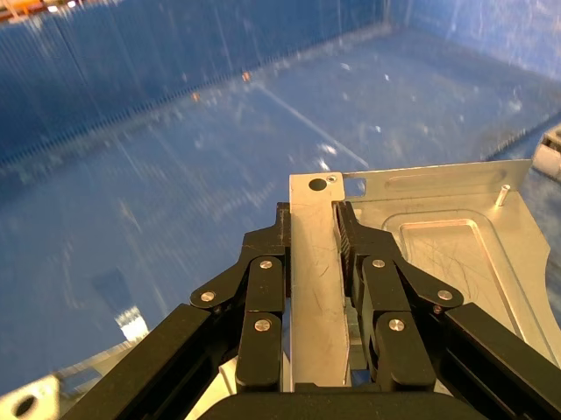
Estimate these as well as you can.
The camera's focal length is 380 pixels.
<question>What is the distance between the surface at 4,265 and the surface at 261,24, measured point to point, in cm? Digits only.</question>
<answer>32.0</answer>
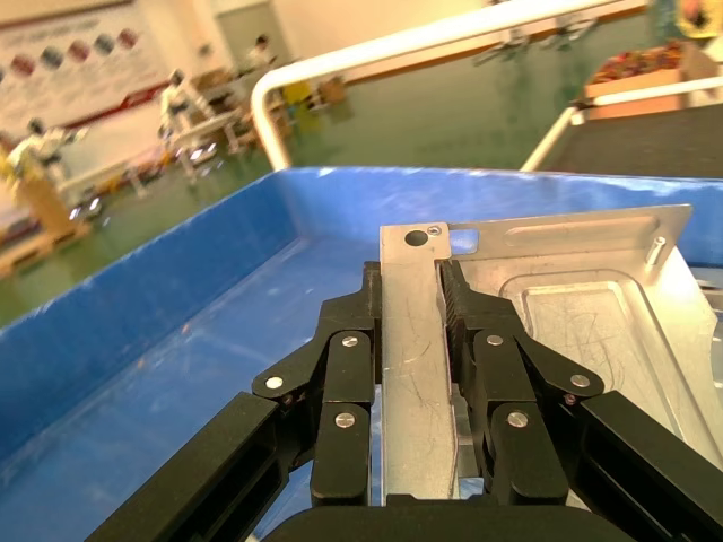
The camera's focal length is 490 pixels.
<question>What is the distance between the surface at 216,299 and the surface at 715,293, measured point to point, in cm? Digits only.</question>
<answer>44.1</answer>
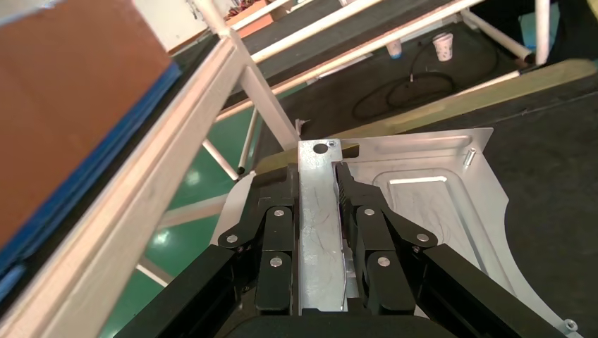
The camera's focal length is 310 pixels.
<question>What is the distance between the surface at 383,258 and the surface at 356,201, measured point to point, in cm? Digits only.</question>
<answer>3.7</answer>
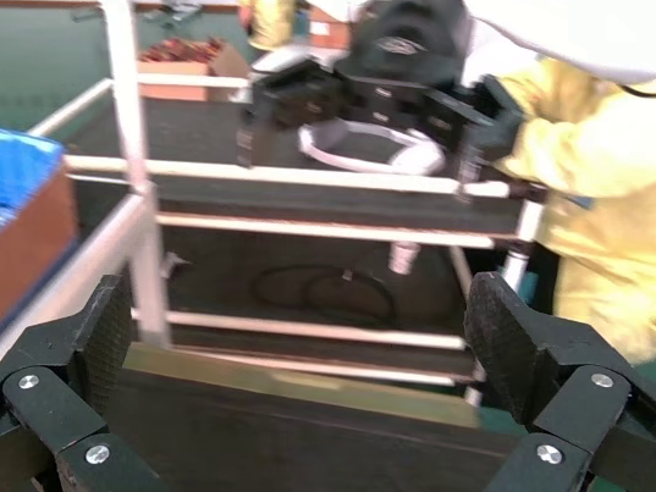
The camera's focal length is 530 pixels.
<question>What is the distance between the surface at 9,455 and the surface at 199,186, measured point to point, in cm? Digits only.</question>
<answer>94.9</answer>
